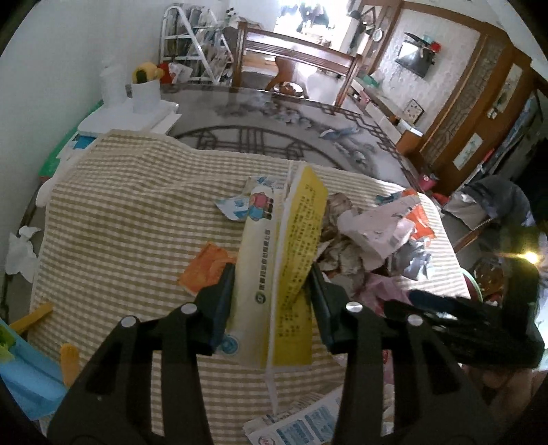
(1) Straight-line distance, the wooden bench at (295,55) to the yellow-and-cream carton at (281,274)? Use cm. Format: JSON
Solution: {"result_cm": 68.5}
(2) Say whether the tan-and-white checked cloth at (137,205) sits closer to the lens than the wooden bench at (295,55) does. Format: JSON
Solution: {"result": true}
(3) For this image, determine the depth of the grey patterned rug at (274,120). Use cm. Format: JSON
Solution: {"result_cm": 45.5}
